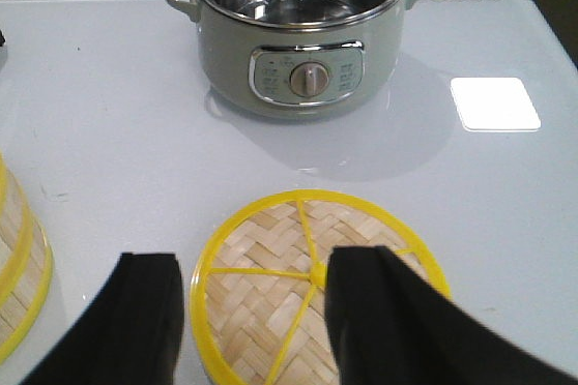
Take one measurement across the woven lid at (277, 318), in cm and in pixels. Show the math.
Real size ≈ 22.1 cm
Opposite edges: (215, 383), (383, 210)
Size in pixels = √((383 − 215)² + (383 − 210)²) = 241 px
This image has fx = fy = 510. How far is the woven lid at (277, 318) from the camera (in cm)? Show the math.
Distance from the camera = focal length × real size / size in pixels = 510 × 22.1 / 241 = 46.8 cm
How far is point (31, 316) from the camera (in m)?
0.443
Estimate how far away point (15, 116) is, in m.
0.639
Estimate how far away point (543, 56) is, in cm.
67.8
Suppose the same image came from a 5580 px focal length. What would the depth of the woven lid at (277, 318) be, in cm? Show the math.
Distance from the camera = focal length × real size / size in pixels = 5580 × 22.1 / 241 = 511.7 cm
